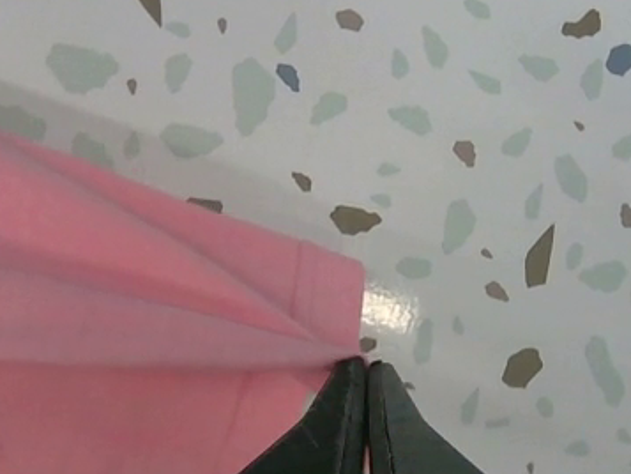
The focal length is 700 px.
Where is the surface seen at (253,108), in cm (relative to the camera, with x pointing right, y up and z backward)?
(-2.2, 4.5, -25.6)

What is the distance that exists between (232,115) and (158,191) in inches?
1.48

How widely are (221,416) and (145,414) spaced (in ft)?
0.085

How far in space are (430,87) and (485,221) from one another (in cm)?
5.6

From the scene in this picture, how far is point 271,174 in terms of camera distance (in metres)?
0.256

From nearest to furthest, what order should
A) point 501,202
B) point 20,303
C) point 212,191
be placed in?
1. point 20,303
2. point 212,191
3. point 501,202

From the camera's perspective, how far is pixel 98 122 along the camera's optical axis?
0.805 ft

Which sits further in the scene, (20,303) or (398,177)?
(398,177)

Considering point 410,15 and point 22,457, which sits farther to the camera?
point 410,15

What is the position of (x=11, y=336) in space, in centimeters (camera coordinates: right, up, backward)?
(-9.8, -3.3, -23.2)

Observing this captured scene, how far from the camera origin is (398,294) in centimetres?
26.4

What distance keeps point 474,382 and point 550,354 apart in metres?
0.035

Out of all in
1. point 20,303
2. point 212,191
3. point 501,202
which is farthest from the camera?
point 501,202

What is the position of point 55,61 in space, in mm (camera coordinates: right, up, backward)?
(-86, 58, -243)

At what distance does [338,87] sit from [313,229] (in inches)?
2.09

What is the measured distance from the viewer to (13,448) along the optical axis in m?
0.234

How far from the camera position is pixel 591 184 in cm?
28.2

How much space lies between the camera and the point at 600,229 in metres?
0.283

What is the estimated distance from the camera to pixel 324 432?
0.098 meters

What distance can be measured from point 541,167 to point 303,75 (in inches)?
4.01

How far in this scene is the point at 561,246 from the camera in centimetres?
27.9

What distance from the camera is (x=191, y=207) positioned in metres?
0.249

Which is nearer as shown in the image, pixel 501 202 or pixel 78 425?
pixel 78 425
